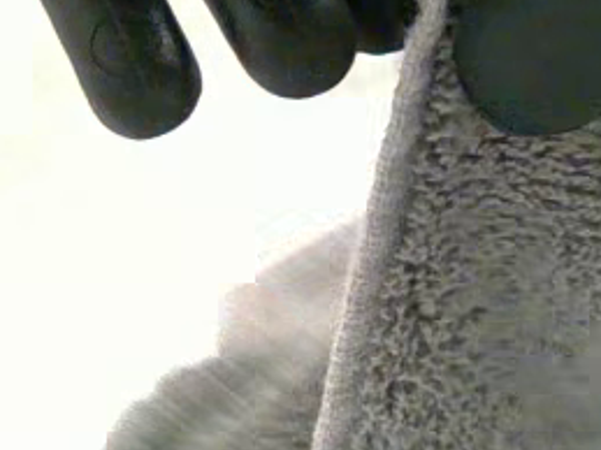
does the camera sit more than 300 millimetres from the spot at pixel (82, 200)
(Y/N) Y
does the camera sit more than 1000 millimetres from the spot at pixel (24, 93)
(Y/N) N
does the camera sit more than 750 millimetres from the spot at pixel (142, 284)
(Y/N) N
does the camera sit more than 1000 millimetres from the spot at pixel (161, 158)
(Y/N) N
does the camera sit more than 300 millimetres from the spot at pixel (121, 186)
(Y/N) Y
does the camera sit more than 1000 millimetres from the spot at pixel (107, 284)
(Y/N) N
